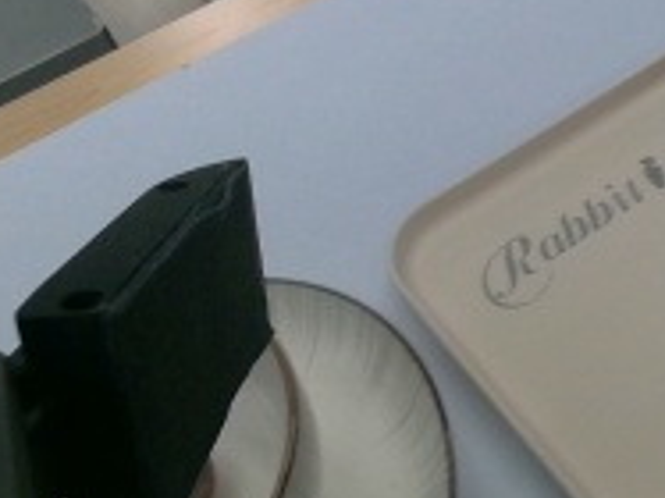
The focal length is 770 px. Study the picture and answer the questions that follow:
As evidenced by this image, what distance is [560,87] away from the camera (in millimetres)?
385

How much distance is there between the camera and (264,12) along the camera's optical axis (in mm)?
559

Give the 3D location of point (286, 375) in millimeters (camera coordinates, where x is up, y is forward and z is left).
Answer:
(-36, 226, 12)

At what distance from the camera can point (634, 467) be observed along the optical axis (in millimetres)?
246

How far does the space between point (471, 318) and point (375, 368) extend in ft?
0.16

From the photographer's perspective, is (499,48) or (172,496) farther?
(499,48)

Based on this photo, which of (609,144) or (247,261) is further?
(609,144)

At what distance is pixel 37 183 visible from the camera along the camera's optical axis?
18.20 inches

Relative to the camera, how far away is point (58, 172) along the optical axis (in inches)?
18.24

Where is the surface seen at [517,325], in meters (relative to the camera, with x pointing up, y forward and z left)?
(-0.030, 0.297, -0.073)

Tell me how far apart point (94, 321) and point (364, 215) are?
0.29 meters

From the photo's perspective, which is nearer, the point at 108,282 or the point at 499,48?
the point at 108,282

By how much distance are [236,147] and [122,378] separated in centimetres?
36.0

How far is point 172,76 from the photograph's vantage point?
49.7 centimetres

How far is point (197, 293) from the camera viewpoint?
0.306 ft

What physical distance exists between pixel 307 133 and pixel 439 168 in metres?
0.08

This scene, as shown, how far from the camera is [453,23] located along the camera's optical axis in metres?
0.45

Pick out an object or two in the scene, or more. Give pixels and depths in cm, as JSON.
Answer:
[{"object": "plate", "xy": [350, 460], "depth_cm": 28.0}]
